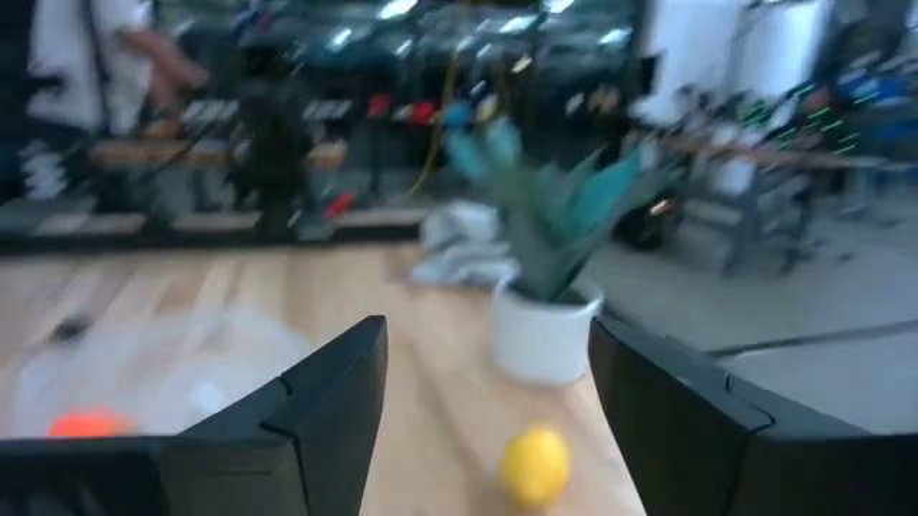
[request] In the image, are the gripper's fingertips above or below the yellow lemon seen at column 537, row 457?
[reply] In the image, the gripper's fingertips are above the yellow lemon seen at column 537, row 457.
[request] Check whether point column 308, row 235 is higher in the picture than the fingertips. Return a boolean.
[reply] True.
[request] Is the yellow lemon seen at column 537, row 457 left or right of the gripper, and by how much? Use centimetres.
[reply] Lining my fingers up with the yellow lemon seen at column 537, row 457 takes a sideways move of 4.0 centimetres right.
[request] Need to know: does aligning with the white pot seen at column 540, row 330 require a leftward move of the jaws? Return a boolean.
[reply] False
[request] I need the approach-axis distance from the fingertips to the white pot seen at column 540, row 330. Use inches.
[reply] Moving straight along its axis, the tool tip reaches the level of the white pot seen at column 540, row 330 after 10.5 inches.
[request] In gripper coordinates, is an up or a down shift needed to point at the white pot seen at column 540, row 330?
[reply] To aim directly at the white pot seen at column 540, row 330, the end effector must shift, in its own frame, down.
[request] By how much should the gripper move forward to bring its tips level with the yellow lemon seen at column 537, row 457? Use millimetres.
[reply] In the pointing direction, the distance still to close between the jaws and the yellow lemon seen at column 537, row 457 is 137 millimetres.
